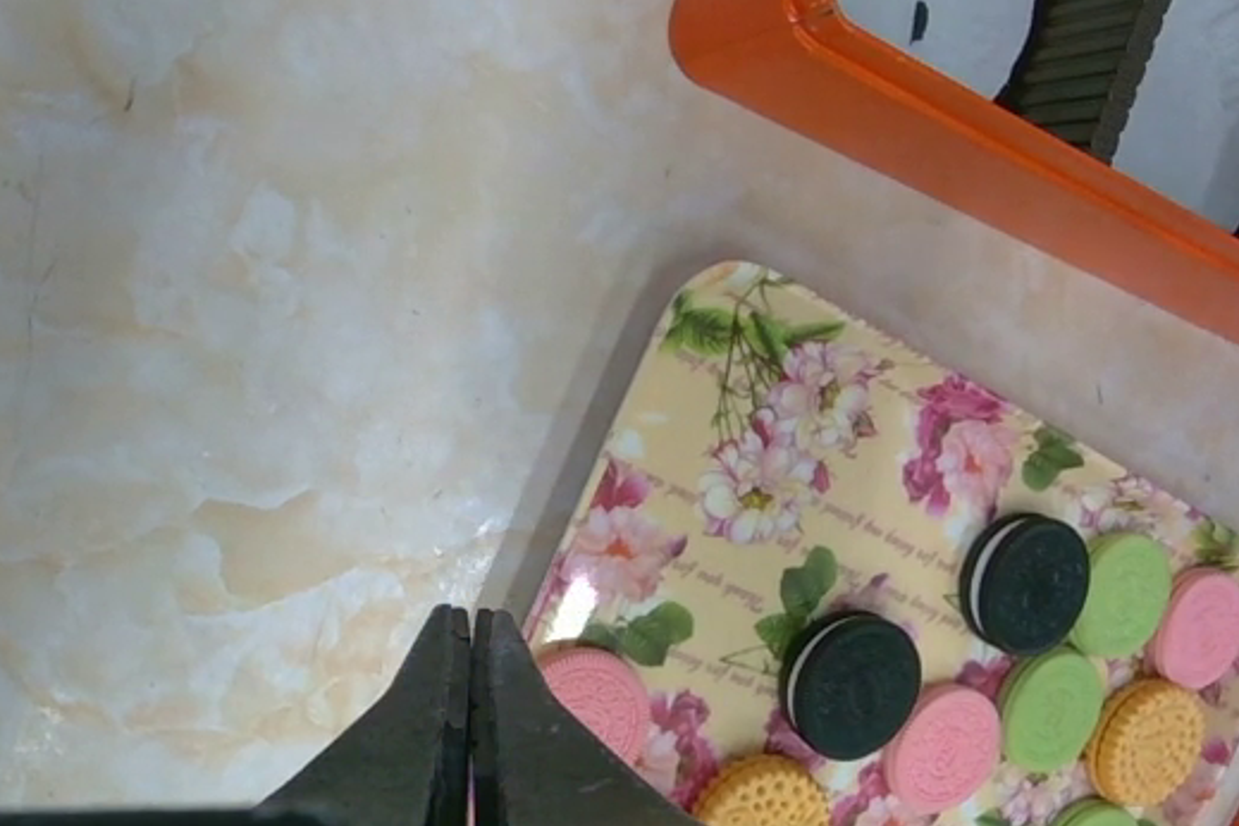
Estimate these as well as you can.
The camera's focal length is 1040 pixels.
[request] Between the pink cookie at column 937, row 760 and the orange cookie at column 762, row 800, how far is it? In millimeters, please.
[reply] The pink cookie at column 937, row 760 lies at a distance from the orange cookie at column 762, row 800 of about 71mm.
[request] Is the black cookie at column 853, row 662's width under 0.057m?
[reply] Yes
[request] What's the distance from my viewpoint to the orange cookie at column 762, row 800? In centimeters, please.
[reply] The depth of the orange cookie at column 762, row 800 is 31.4cm.
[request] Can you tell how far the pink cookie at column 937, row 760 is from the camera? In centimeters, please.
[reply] The distance between the lens and the pink cookie at column 937, row 760 is 34.0cm.
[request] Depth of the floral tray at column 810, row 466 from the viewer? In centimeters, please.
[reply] Measured from the camera, the floral tray at column 810, row 466 is 30.9cm away.
